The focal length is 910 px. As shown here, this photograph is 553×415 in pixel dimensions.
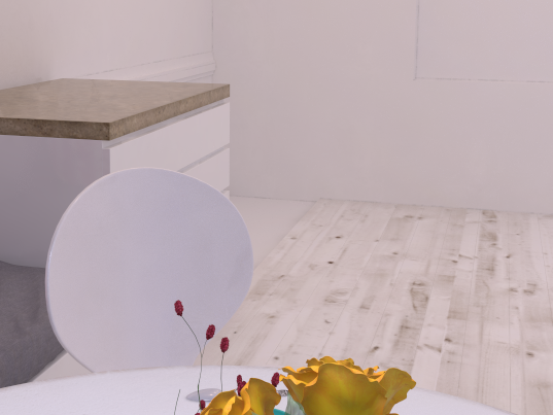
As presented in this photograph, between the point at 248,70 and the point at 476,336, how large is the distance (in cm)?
248

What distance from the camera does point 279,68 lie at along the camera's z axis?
203 inches

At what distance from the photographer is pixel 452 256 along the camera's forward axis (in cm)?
416

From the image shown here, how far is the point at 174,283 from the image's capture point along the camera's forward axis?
1730mm

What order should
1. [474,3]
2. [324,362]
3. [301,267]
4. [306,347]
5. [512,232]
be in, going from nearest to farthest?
[324,362]
[306,347]
[301,267]
[512,232]
[474,3]

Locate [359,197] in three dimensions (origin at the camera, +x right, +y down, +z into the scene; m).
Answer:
(0.47, -0.06, 5.21)

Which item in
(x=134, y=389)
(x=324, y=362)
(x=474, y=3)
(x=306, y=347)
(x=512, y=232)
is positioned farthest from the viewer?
(x=474, y=3)

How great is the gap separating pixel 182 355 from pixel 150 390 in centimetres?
50

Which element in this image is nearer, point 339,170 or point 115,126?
point 115,126

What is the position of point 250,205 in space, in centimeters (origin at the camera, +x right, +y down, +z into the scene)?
(-15, -1, 517)

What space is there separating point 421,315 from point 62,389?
2320 millimetres

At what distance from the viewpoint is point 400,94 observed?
5.03 meters

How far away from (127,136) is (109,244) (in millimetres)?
810

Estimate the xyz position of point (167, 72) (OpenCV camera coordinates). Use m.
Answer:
(-0.54, -0.67, 4.49)

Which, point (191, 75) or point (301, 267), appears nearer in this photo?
point (301, 267)

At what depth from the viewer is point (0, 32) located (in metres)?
2.98

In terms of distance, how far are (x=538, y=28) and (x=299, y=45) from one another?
4.23 feet

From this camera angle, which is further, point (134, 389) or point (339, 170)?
point (339, 170)

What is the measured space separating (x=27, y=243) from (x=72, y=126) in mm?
342

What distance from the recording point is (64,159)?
2277 mm

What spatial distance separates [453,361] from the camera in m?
3.00

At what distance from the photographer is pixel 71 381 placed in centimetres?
127

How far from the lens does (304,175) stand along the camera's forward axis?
17.3 feet
